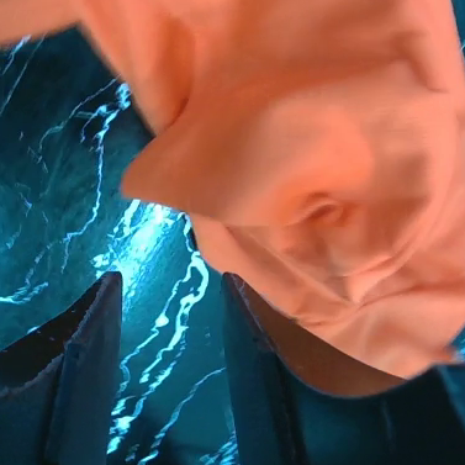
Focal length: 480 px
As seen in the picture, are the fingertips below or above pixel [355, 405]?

above

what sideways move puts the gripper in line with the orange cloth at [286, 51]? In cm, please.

right: 5.1 cm

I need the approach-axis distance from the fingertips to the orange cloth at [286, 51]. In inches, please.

about 4.4 in

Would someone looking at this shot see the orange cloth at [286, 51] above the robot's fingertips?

yes

